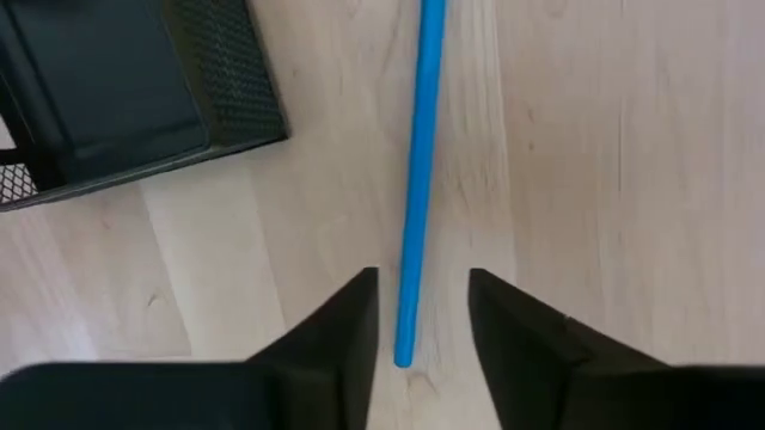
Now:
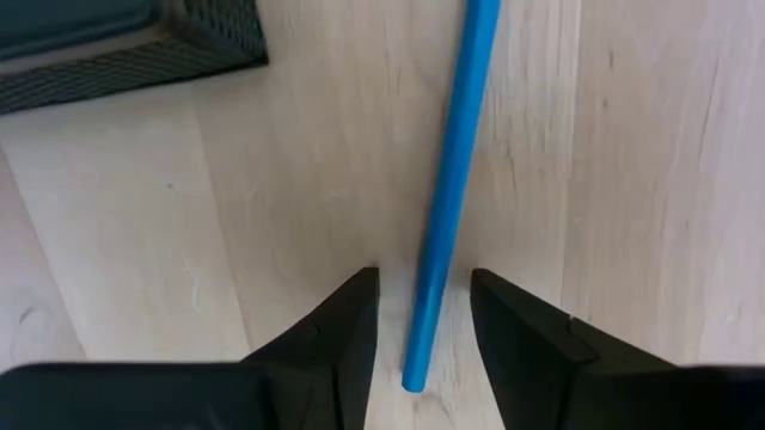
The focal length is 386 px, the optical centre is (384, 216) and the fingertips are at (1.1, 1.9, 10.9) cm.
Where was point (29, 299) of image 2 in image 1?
[153, 288]
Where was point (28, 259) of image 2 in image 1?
[154, 264]
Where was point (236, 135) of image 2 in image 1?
[273, 184]
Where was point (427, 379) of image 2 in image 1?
[413, 356]
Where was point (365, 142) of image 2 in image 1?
[355, 183]
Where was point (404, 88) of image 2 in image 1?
[377, 148]
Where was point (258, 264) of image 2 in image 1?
[292, 271]
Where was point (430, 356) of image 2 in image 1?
[415, 337]
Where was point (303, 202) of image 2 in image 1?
[317, 227]
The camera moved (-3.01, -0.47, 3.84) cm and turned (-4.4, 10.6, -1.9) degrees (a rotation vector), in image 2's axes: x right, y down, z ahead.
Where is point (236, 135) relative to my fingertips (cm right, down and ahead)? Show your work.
In image 1: (273, 184)
Lens distortion: small
Corrected for the turn = (273, 184) rotated by (4.4, -10.6, 1.9) degrees = (190, 145)
Parallax in x = 190 - 236 = -46 px
Pixels from centre = 190 - 384 = -194 px
Depth = (focal length * move right - pixels from centre * move ahead) / parallax = (386 * (-3.01) - (-194) * 3.84) / (-46) = (-1161.86 - (-744.96)) / (-46) = -416.9 / (-46) = 9.1 cm
Right of the camera = (x - centre x) * depth / focal length = (236 - 384) * 9.1 / 386 = -3.5 cm
Down from the camera = (y - centre y) * depth / focal length = (135 - 216) * 9.1 / 386 = -1.9 cm
From the fingertips = (right, down, depth) - fingertips = (-3.5, -1.9, 9.1) - (1.1, 1.9, 10.9) = (-4.6, -3.8, -1.8) cm
Would closing now pinch that exact spot? no
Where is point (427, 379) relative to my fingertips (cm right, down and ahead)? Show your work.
In image 1: (413, 356)
Lens distortion: small
Corrected for the turn = (413, 356) rotated by (4.4, -10.6, 1.9) degrees = (337, 323)
Parallax in x = 337 - 427 = -90 px
Pixels from centre = 337 - 384 = -47 px
Depth = (focal length * move right - pixels from centre * move ahead) / parallax = (386 * (-3.01) - (-47) * 3.84) / (-90) = (-1161.86 - (-180.48)) / (-90) = -981.38 / (-90) = 10.9 cm
Right of the camera = (x - centre x) * depth / focal length = (427 - 384) * 10.9 / 386 = 1.2 cm
Down from the camera = (y - centre y) * depth / focal length = (379 - 216) * 10.9 / 386 = 4.6 cm
From the fingertips = (right, down, depth) - fingertips = (1.2, 4.6, 10.9) - (1.1, 1.9, 10.9) = (0.1, 2.7, 0.0) cm
Would closing now pinch that exact spot? no
